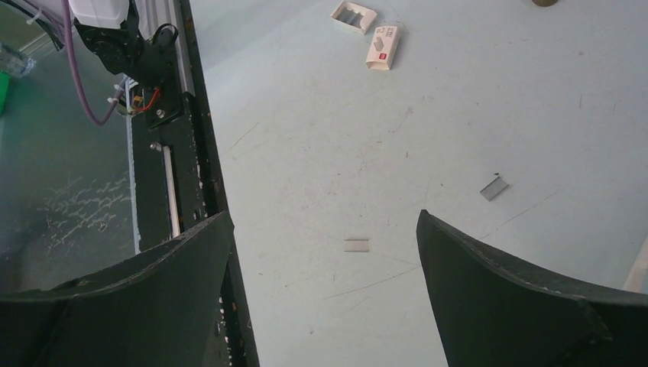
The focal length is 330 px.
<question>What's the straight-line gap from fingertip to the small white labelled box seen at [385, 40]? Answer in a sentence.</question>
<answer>Measured at the fingertips, my distance to the small white labelled box seen at [385, 40] is 0.344 m.</answer>
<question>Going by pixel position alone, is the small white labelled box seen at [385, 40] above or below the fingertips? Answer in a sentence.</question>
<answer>The small white labelled box seen at [385, 40] appears above the fingertips in the photo.</answer>
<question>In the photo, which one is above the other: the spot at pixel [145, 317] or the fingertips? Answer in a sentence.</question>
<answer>In the photo, the fingertips are above the spot at pixel [145, 317].</answer>
